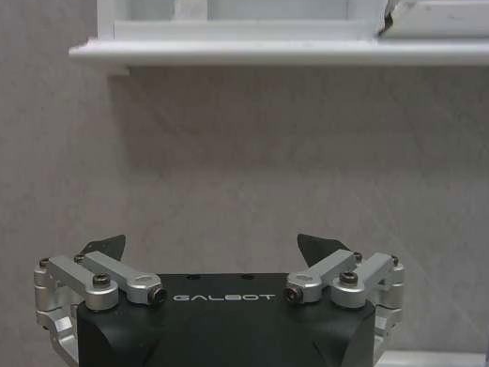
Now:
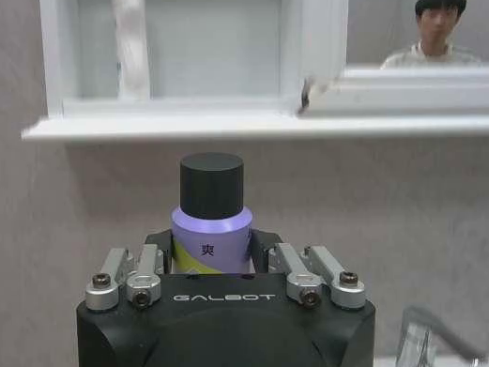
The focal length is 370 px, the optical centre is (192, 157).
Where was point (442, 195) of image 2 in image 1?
out of view
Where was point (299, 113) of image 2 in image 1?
[380, 34]
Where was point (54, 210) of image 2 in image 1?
[96, 161]
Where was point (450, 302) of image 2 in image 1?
out of view
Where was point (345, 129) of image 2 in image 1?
[436, 52]
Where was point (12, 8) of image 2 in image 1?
out of view
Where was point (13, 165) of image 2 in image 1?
[56, 111]
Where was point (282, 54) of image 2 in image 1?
out of view
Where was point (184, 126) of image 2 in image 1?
[247, 46]
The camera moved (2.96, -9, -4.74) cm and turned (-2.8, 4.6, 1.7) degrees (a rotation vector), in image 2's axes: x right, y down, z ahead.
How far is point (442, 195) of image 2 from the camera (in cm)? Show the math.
In image 1: out of view, so can't triangulate
Estimated depth ≈ 53.7 cm
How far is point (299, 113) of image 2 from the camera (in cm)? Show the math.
In image 1: (380, 34)
Lens distortion: small
With the camera's turn undone = (380, 34) rotated by (2.8, -4.6, -1.7) degrees = (343, 13)
Parallax in y = 13 - 113 = -100 px
Pixels from centre = 13 - 157 = -144 px
Depth = (focal length * move down - pixels from centre * move ahead) / parallax = (370 * (-9) - (-144) * (-4.74)) / (-100) = (-3330 - 682.56) / (-100) = -4012.56 / (-100) = 40.1 cm
